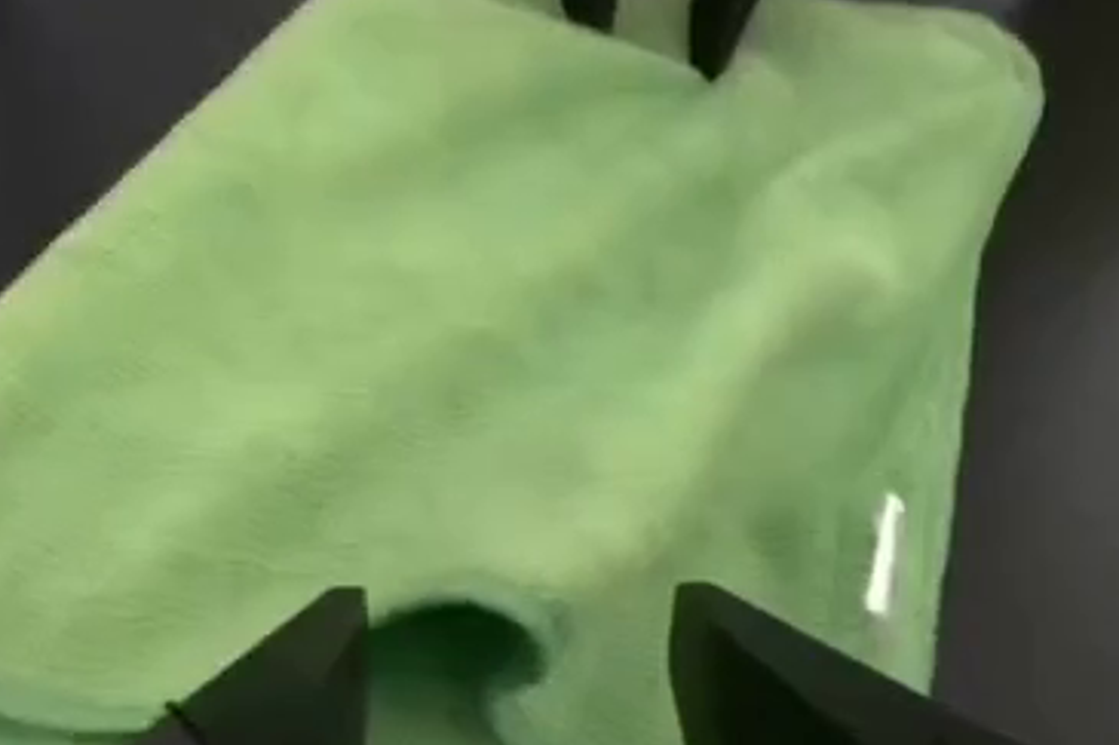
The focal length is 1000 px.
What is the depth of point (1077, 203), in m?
0.27
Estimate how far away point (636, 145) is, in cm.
23.7
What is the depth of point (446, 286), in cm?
19.9
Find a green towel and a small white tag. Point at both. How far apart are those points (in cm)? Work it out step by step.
Green towel: at (488, 341), depth ~ 19.1 cm
Small white tag: at (890, 507), depth ~ 18.4 cm
Gap across the image ~ 8.0 cm
Depth gap = 19.1 - 18.4 = 0.7 cm
Total distance = sqrt(gap across the image**2 + depth gap**2) = sqrt(8.0**2 + 0.7**2) = 8.0 cm
